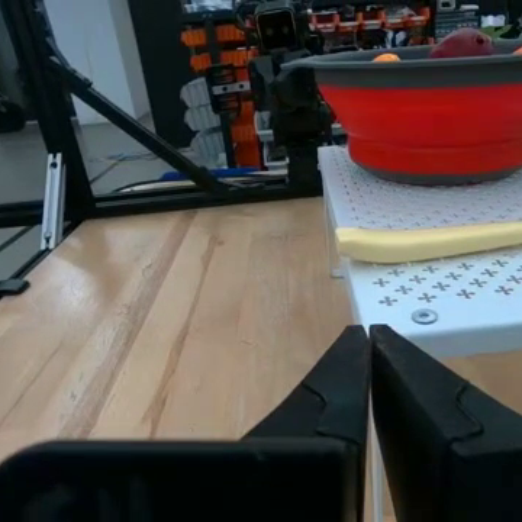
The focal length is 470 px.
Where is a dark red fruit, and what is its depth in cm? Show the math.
Location: (466, 42)
Edges: (437, 44), (491, 41)
Size in pixels = √((491 − 437)² + (44 − 41)²) = 54 px
True size ≈ 3.4 cm
Depth = focal length × true size / size in pixels = 470 × 3.4 / 54 = 29.6 cm
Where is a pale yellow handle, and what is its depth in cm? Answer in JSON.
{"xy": [429, 244], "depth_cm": 21.2}
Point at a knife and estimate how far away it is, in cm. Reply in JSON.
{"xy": [376, 245], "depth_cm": 21.1}
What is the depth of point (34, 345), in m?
0.427
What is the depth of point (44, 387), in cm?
37.0
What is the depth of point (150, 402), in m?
0.345
